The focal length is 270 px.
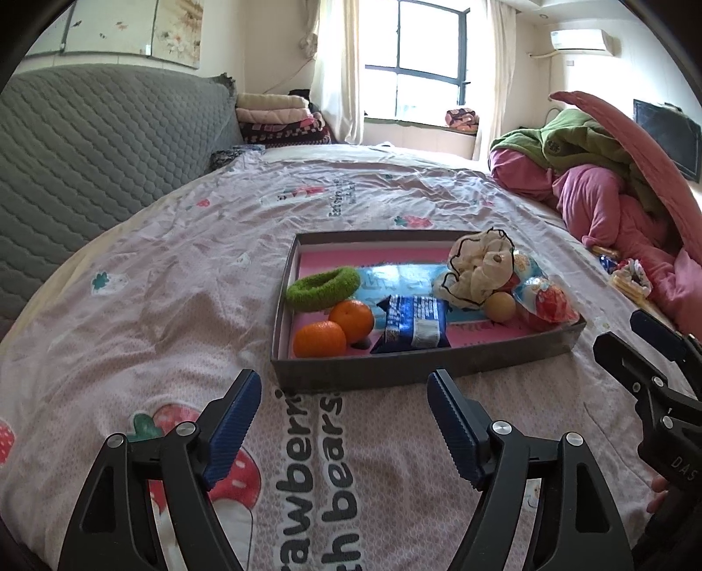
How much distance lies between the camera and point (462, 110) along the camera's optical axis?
2220 mm

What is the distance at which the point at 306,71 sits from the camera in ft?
6.274

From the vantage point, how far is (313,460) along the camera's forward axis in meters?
0.150

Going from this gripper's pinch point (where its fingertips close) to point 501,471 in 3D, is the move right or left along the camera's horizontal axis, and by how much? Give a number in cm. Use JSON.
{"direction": "right", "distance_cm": 4.1}

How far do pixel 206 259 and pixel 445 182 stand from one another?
690 mm

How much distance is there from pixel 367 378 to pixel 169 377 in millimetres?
162

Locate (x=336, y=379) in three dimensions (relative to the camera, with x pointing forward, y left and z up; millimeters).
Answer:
(191, 7, -56)

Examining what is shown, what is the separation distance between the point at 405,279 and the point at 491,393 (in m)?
0.171

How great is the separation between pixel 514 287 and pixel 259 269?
0.301 meters

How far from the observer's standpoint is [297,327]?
0.250 metres

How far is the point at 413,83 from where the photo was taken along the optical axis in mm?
2559

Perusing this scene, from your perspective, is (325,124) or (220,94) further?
(325,124)

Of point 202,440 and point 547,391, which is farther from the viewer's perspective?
point 547,391

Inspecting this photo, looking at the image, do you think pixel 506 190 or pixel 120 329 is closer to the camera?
pixel 120 329

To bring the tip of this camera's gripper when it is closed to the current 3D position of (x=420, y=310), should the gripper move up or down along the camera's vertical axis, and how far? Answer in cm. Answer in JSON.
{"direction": "up", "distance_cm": 2.7}

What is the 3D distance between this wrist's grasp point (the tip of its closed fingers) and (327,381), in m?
0.067

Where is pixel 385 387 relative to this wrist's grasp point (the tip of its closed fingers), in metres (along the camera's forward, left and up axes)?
(0.067, -0.029, -0.030)

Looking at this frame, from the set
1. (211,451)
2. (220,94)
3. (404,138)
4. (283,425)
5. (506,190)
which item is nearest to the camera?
(211,451)

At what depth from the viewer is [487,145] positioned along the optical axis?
2.286m

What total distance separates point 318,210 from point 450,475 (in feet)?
1.570

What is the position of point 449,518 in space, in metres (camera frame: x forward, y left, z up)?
(0.116, -0.063, -0.132)

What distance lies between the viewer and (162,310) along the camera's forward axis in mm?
255

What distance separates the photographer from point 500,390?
185 millimetres

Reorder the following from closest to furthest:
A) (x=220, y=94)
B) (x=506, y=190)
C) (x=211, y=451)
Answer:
(x=211, y=451) < (x=506, y=190) < (x=220, y=94)

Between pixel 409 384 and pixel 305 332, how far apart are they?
0.089m

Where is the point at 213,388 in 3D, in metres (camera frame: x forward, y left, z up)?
(0.184, 0.103, -0.068)

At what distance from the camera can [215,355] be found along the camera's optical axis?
224 millimetres
